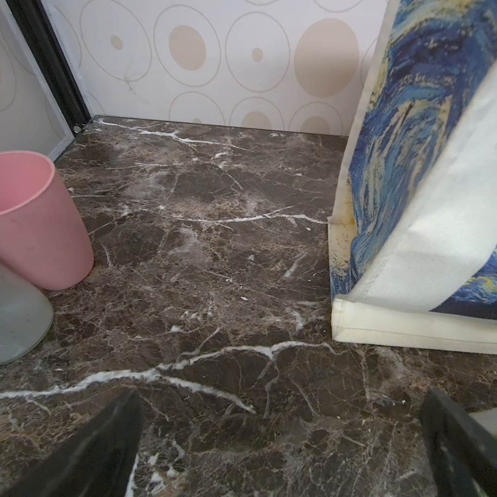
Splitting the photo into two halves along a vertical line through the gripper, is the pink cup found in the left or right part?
left

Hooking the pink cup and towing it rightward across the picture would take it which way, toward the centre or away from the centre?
toward the centre

